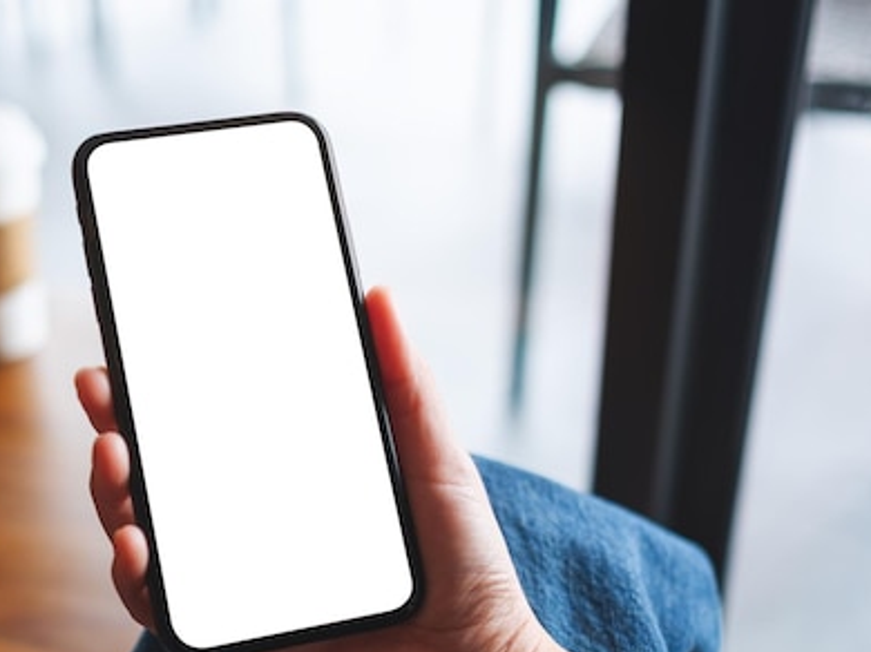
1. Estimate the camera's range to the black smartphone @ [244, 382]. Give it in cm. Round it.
61
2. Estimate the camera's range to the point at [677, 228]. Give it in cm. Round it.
94
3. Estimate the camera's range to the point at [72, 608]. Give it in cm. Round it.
82
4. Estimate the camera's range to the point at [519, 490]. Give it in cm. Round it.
64
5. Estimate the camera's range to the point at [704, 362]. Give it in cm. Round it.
102
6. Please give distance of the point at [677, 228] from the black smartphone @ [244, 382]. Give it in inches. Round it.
16
